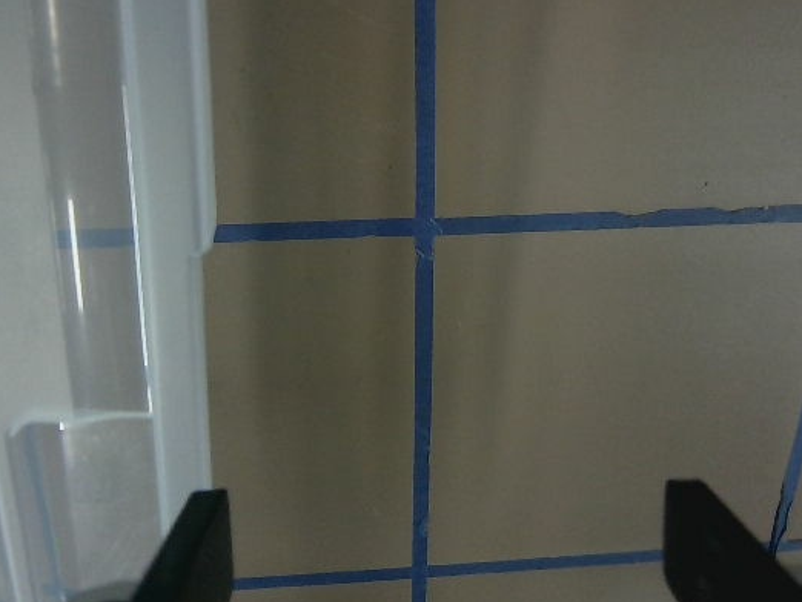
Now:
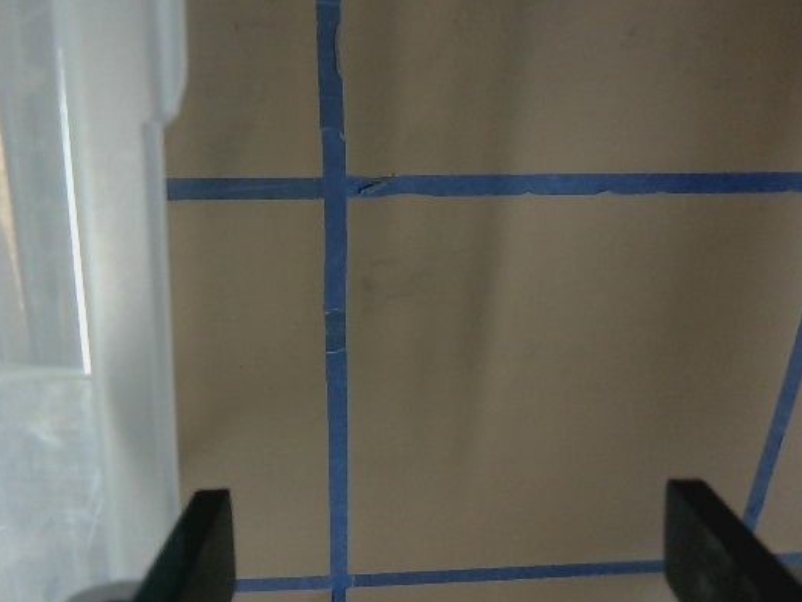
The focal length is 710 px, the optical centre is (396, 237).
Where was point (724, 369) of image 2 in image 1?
[354, 395]
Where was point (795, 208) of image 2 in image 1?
[379, 250]
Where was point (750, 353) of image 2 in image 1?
[375, 380]
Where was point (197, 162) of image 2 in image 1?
out of view
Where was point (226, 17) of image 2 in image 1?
out of view
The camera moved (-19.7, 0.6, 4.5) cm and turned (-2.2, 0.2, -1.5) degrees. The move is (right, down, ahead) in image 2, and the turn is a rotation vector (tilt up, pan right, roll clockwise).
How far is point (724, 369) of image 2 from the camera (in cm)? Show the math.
Same point in image 1: (354, 395)
Lens distortion: small
Without the rotation = (354, 395) rotated by (2.2, -0.2, 1.5) degrees = (348, 365)
Shift in x = 348 − 724 = -376 px
Pixels from centre = 348 − 396 = -48 px
Depth = (focal length × move right − pixels from centre × move ahead) ÷ shift = (710 × (-19.7) − (-48) × 4.5) ÷ (-376) = (-13987 − (-216)) ÷ (-376) = -13771 ÷ (-376) = 36.6 cm
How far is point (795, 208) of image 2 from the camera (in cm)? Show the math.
Same point in image 1: (379, 250)
Lens distortion: small
Without the rotation = (379, 250) rotated by (2.2, -0.2, 1.5) degrees = (377, 222)
Shift in x = 377 − 795 = -418 px
Pixels from centre = 377 − 396 = -19 px
Depth = (focal length × move right − pixels from centre × move ahead) ÷ shift = (710 × (-19.7) − (-19) × 4.5) ÷ (-418) = (-13987 − (-85.5)) ÷ (-418) = -13901.5 ÷ (-418) = 33.3 cm
